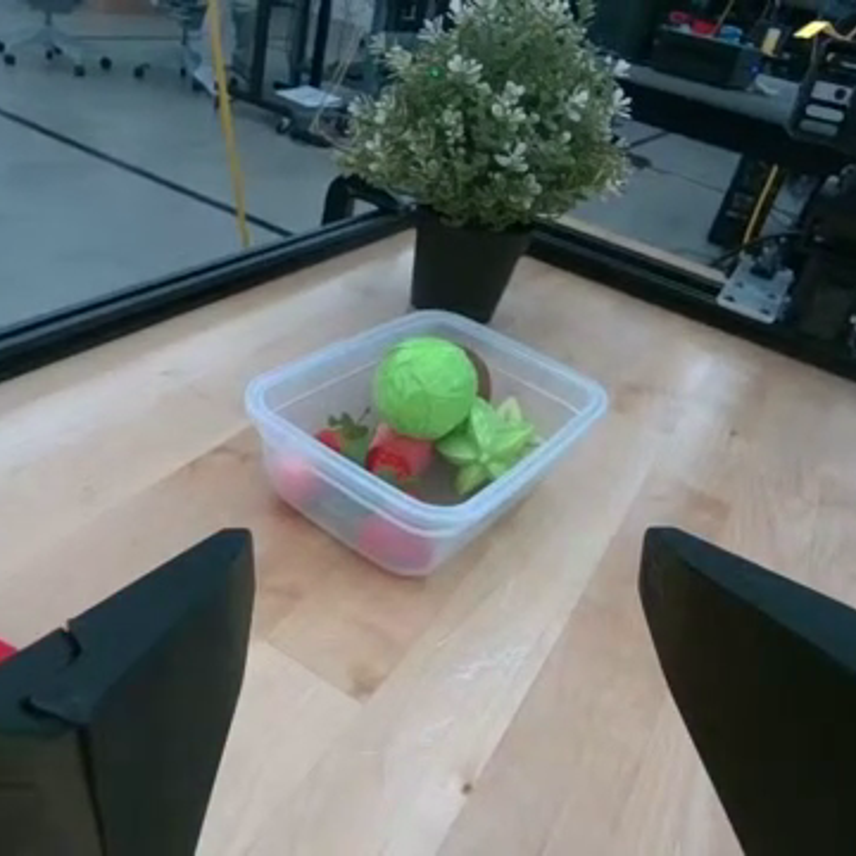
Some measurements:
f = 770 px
Q: For the next grasp on the bright green leafy toy vegetable at <491, 441>, shift left or shift right?
A: Right, that's it.
Q: Would moving the gripper 540 mm in its pointing direction leave it still before the bright green leafy toy vegetable at <491, 441>? Reply YES or NO.
A: NO.
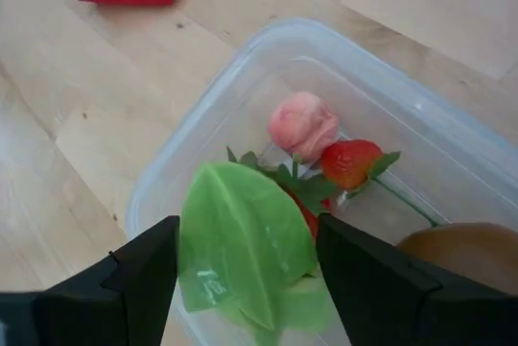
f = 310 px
Q: For the next grasp on the pink fuzzy fruit, shift left or shift right?
A: Right, that's it.
Q: Would moving the gripper 80 mm in its pointing direction leave it still before the pink fuzzy fruit? Reply YES or NO.
A: NO.
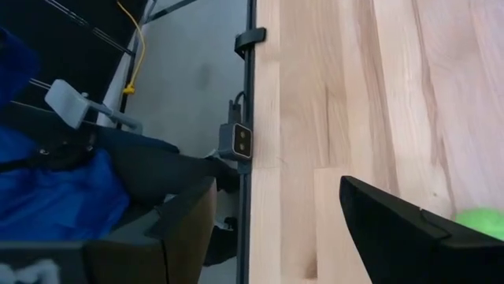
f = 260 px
Q: For the next grasp on the green ball, shift left or shift right?
A: Right, that's it.
Q: Would moving the gripper 200 mm in its pointing direction leave it still before the green ball? Reply YES or NO.
A: NO.
